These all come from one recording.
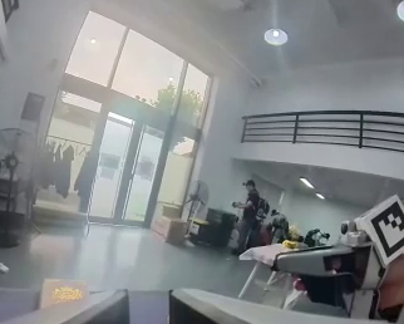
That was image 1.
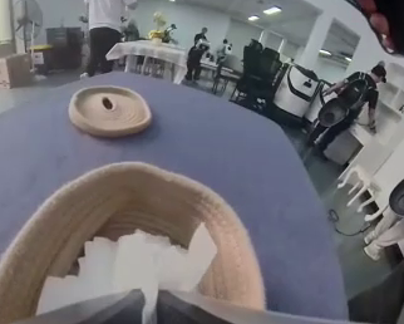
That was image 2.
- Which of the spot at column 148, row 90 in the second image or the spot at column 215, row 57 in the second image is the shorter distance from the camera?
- Comparing the spot at column 148, row 90 in the second image and the spot at column 215, row 57 in the second image, the smaller distance from the camera belongs to the spot at column 148, row 90 in the second image.
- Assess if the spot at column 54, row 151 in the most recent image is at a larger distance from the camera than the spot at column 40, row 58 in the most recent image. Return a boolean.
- False
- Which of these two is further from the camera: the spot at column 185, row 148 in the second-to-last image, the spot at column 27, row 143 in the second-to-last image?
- In terms of distance to the camera, between the spot at column 185, row 148 in the second-to-last image and the spot at column 27, row 143 in the second-to-last image the larger belongs to the spot at column 185, row 148 in the second-to-last image.
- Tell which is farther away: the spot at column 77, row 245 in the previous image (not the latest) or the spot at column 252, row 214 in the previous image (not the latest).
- Between the spot at column 77, row 245 in the previous image (not the latest) and the spot at column 252, row 214 in the previous image (not the latest), the greater distance from the camera belongs to the spot at column 252, row 214 in the previous image (not the latest).
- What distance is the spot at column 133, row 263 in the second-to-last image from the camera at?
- The depth of the spot at column 133, row 263 in the second-to-last image is 2.22 meters.
